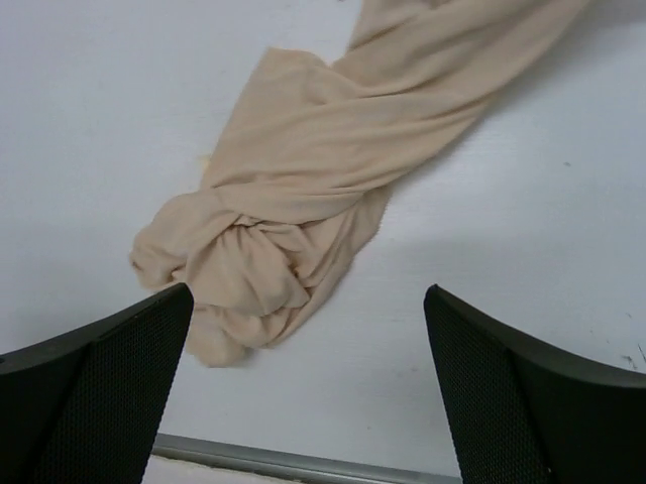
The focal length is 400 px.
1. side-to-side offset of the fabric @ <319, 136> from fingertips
Right: 0.1 centimeters
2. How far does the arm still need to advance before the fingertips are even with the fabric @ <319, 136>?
24.0 centimeters
